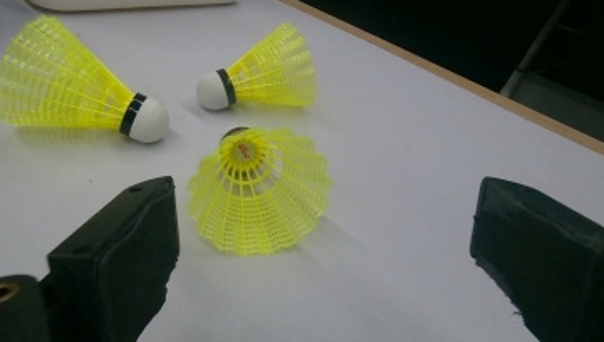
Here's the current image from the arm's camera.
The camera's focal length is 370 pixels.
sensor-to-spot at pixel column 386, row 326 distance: 16 centimeters
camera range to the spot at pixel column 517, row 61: 149 centimeters
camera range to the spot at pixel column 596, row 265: 6 centimeters
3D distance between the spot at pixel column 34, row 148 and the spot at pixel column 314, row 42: 31 centimeters
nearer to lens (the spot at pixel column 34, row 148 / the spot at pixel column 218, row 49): The spot at pixel column 34, row 148
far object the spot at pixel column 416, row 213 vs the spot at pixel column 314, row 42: The spot at pixel column 314, row 42
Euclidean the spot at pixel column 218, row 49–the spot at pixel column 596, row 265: 35 centimeters
